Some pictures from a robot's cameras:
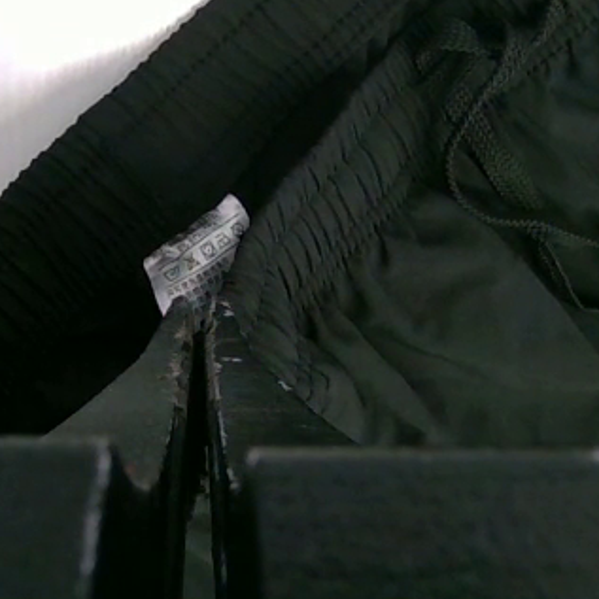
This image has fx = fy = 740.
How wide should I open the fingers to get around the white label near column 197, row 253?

1.4 cm

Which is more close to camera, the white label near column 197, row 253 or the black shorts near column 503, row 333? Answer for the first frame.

the white label

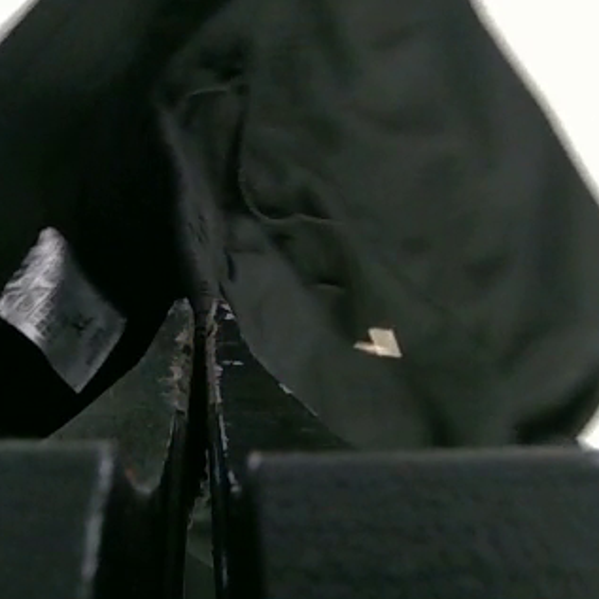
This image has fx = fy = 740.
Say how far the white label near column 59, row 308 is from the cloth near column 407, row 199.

19.5 cm

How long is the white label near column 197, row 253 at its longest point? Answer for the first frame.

3.0 cm

